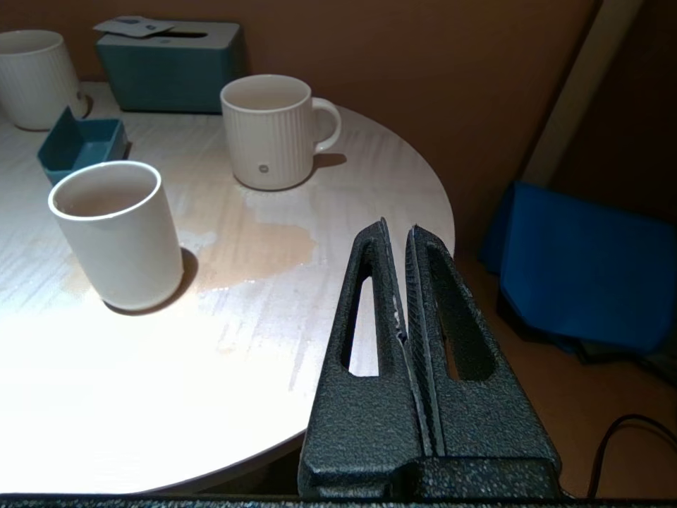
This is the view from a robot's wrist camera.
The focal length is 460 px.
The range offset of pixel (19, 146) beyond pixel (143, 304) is 21.0 cm.
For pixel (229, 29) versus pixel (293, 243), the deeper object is pixel (229, 29).
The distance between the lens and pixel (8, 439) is 30.3 cm.
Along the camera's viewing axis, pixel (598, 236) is 72.5 cm out.
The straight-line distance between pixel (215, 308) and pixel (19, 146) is 39.8 cm.
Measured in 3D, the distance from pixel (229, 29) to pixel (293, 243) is 39.0 cm.
